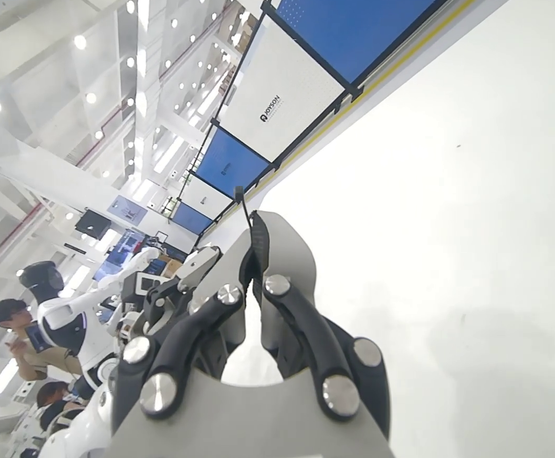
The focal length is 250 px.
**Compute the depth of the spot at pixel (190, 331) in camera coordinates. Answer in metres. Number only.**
0.07

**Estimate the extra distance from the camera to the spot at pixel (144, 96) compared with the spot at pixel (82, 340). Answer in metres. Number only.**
3.96

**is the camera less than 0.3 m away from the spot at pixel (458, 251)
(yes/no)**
yes

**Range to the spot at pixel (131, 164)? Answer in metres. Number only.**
5.79

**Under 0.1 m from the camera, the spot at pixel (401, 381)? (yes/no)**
no

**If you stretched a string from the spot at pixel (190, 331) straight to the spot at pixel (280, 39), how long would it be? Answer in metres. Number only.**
2.67

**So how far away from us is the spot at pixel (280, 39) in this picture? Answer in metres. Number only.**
2.12

